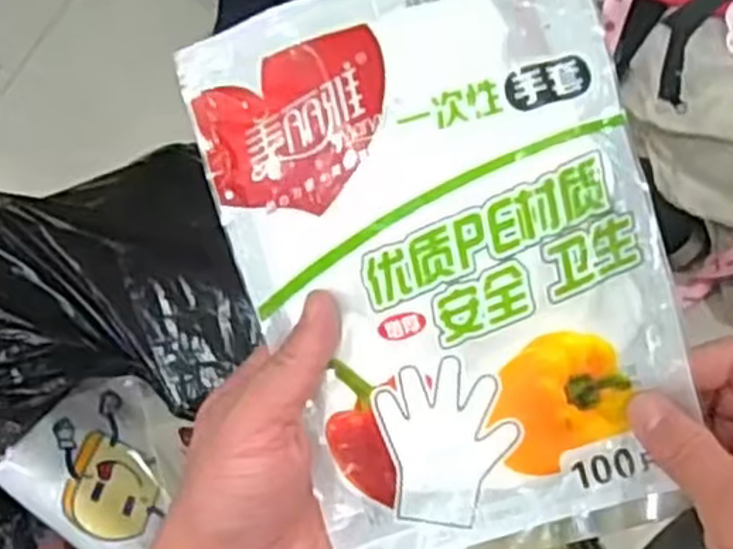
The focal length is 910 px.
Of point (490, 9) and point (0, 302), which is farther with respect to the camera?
point (0, 302)

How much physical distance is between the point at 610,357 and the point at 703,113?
56.8 centimetres

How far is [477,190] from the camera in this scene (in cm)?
33.9

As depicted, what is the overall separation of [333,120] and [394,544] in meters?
0.167

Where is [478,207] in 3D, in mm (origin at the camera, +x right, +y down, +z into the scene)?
(42, -24, 338)

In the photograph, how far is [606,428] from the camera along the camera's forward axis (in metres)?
0.349

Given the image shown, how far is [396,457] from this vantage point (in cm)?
35.6

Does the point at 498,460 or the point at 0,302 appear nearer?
the point at 498,460

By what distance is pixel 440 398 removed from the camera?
13.92 inches

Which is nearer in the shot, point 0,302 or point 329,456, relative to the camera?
point 329,456

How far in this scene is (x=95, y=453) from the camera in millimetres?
745

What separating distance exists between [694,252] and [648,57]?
22.9cm

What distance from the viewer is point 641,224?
34.2cm

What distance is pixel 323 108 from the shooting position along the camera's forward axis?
1.120 ft

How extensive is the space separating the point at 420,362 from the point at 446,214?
0.190ft

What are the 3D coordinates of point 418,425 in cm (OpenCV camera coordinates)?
(2.1, 6.0, 35.5)

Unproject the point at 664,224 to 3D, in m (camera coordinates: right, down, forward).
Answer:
(0.326, -0.053, 0.997)

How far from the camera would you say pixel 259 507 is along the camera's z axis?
0.331 metres

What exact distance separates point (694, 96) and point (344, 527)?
63.1 cm

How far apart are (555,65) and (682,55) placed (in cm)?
57.5

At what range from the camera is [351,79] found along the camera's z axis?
1.118 feet
